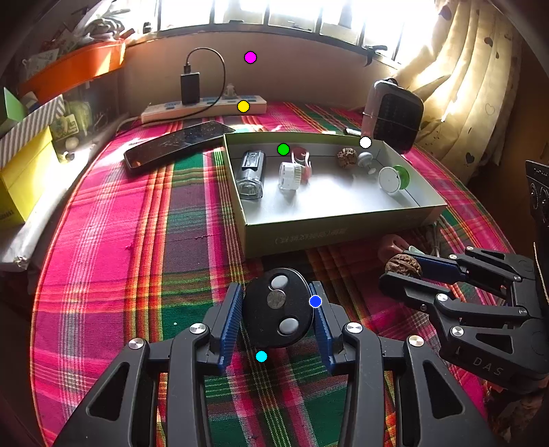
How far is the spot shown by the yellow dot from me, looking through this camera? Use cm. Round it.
36
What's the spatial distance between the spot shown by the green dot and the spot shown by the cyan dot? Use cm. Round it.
23
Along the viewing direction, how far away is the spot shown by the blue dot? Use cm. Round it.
10
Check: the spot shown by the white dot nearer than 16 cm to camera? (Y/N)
N
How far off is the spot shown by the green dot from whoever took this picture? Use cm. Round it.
25
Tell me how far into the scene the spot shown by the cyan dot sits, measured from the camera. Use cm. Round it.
11
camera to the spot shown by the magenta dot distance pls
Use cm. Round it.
39
